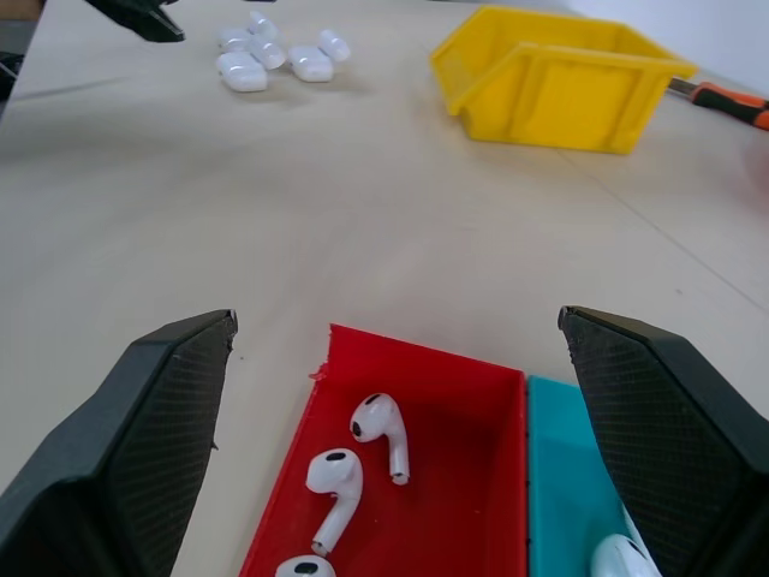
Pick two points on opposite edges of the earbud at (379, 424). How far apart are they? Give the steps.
True size ~ 2.6 cm
Edges: (360, 403), (408, 456)
Size in the image = sqrt((408 - 360)**2 + (456 - 403)**2) = 72 px
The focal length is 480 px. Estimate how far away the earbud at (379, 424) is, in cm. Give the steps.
Distance = focal length * true size / size in the image = 480 * 2.6 / 72 = 17.3 cm
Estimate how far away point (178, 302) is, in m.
0.23
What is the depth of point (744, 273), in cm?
30.8
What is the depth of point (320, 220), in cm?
28.6
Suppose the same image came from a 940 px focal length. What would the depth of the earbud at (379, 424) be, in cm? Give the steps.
Distance = focal length * true size / size in the image = 940 * 2.6 / 72 = 33.9 cm
